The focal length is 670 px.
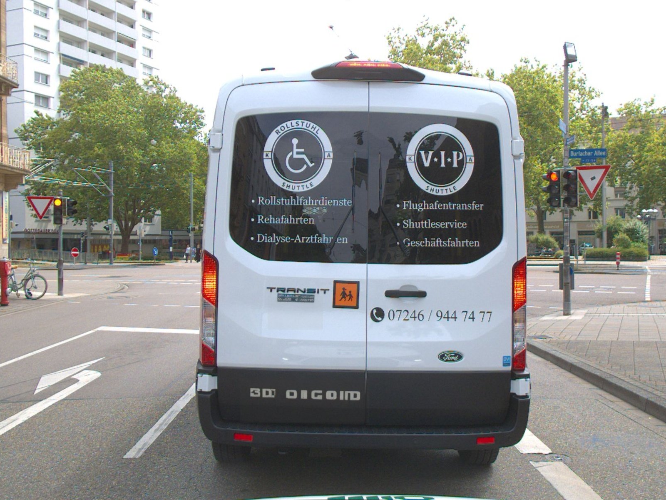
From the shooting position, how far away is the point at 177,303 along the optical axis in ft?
62.1

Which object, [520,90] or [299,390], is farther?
[520,90]

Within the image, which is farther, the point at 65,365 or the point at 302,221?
the point at 65,365

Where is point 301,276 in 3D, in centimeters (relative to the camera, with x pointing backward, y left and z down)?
(-376, 17, 14)

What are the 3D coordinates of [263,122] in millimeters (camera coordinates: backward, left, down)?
(-3959, 411, -713)

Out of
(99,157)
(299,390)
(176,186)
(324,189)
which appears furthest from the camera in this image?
(176,186)

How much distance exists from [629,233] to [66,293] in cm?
4918

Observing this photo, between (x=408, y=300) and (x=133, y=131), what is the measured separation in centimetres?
7337

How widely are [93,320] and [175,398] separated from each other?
8.97m

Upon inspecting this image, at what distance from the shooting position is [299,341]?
12.3ft

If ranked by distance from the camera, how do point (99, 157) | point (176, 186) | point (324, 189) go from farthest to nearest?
point (176, 186)
point (99, 157)
point (324, 189)

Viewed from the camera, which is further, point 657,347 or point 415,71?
point 657,347

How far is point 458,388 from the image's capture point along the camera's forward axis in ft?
12.2

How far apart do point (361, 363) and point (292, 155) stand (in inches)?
45.8

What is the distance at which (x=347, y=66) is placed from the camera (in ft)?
12.5

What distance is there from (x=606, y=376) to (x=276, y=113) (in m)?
5.41

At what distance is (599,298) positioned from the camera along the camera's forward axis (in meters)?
19.0

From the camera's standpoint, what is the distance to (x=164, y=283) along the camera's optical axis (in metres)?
28.8

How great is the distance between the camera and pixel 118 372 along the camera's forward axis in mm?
8486

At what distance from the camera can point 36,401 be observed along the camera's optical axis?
22.9 feet

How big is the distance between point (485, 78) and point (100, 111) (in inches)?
2909

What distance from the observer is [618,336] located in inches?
405

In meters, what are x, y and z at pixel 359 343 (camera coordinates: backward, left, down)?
(-3.75, -0.15, 0.49)
